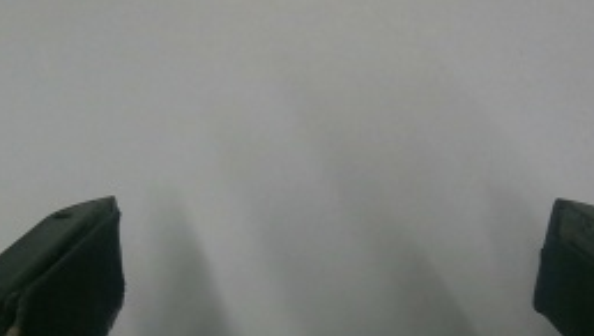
| closest between the spot at pixel (63,3) and the spot at pixel (457,109) | The spot at pixel (457,109). |
| farther from camera (the spot at pixel (530,93) vs the spot at pixel (282,256)) | The spot at pixel (530,93). |
| the spot at pixel (530,93) to the spot at pixel (457,109) straight line | 23 mm. |
| camera range to the spot at pixel (155,270) | 122 mm. |
| which nearer the spot at pixel (3,219) vs the spot at pixel (173,19) | The spot at pixel (3,219). |
